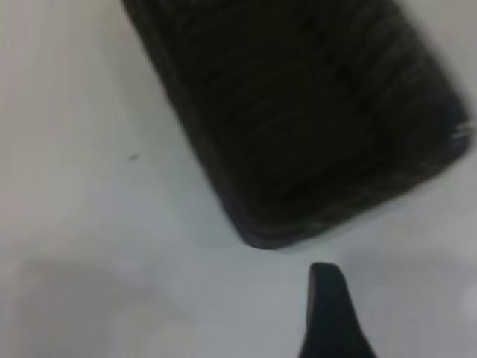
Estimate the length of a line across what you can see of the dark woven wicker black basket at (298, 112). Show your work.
Physical span: about 19.4 cm
Edge pixels: (186, 134), (411, 24)
Span in pixels = sqrt((411 - 186)^2 + (134 - 24)^2) = 250 px
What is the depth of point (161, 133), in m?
0.472
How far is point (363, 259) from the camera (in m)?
0.409
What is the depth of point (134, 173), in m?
0.468
